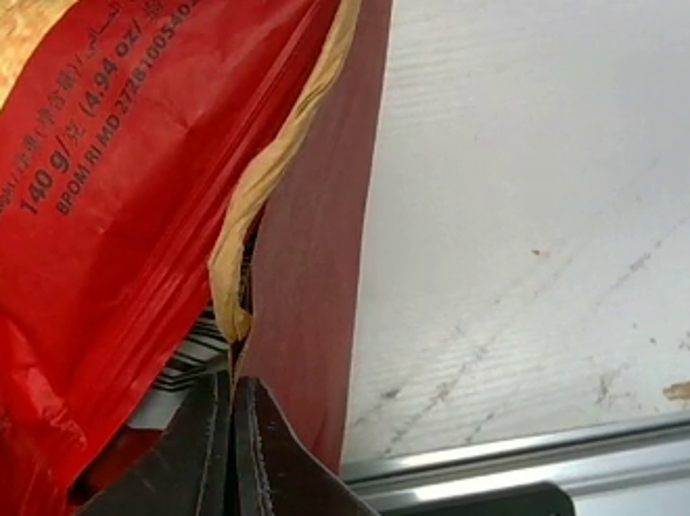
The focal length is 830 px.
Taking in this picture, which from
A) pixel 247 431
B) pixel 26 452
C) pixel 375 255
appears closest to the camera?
pixel 247 431

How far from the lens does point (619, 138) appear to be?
40.7cm

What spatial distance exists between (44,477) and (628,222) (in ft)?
1.083

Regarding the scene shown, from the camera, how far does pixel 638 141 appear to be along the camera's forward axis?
407mm

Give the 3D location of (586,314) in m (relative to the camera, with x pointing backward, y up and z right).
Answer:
(-0.408, -0.027, 0.114)

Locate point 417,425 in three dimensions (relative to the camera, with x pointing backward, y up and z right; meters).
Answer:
(-0.405, -0.082, 0.034)

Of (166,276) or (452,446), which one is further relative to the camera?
(452,446)

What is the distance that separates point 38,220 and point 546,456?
0.336 meters

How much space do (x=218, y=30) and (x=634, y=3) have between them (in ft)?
1.102

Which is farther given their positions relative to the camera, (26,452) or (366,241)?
(366,241)

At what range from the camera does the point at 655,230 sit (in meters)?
0.408

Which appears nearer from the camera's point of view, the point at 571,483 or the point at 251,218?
the point at 251,218

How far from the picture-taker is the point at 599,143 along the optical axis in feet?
1.333

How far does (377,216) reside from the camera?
0.402 m

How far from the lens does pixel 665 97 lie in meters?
0.407

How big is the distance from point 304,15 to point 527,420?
0.323 meters

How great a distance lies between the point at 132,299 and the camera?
124mm

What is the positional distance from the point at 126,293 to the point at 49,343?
19mm

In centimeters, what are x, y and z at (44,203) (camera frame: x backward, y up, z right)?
(-12.0, 0.8, -4.5)

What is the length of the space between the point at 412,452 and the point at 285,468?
318mm

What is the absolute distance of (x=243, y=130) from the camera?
0.392ft

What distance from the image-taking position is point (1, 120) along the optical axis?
119 mm

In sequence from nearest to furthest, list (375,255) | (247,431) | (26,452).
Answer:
(247,431) → (26,452) → (375,255)
